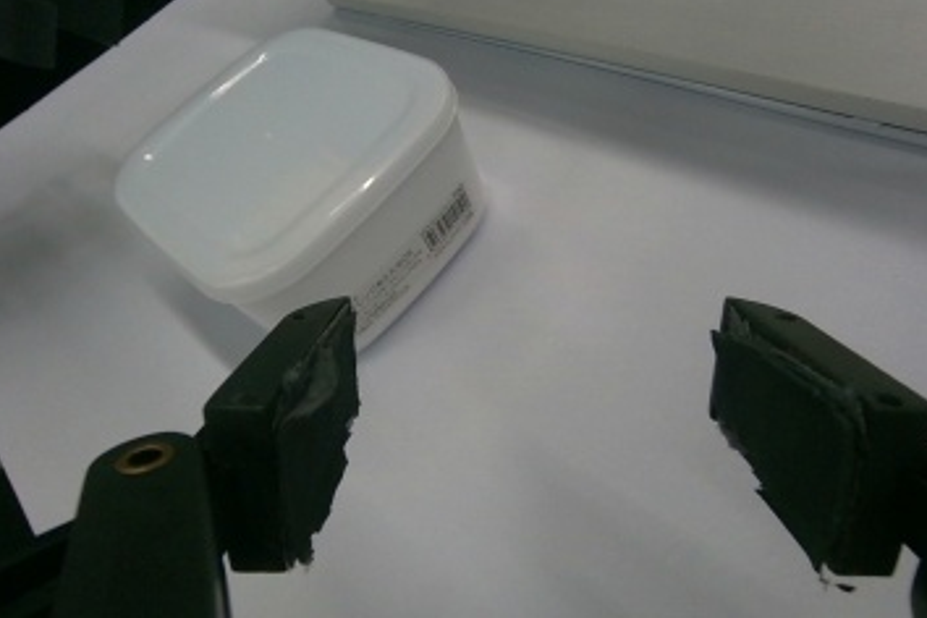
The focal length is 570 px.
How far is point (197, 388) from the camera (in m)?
0.241
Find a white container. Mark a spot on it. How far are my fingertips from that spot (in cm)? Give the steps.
Where the fingertips would meet: at (531, 336), depth ≈ 11.2 cm
White container: at (299, 187), depth ≈ 19.0 cm
Forward = object depth − fingertip depth = 19.0 − 11.2 = 7.8 cm
Right of the fingertips ≈ -7.1 cm
Down from the fingertips ≈ -4.5 cm
Straight-line distance = √(forward² + right² + down²) = √(7.8² + (-7.1)² + (-4.5)²) = 11.5 cm
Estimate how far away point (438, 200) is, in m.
0.207
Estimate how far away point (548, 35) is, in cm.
28.2
